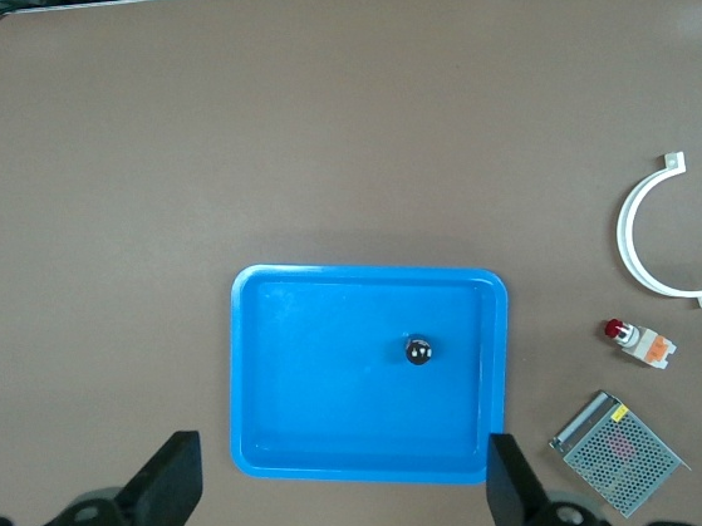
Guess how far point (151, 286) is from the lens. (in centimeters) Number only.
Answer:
62.6
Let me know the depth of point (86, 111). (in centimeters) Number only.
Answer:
62.9
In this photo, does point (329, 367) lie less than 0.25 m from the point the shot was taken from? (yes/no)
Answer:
No
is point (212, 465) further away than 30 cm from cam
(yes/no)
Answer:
Yes
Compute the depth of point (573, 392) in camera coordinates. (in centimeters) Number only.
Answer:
59.9
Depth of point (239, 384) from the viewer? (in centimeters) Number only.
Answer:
59.7
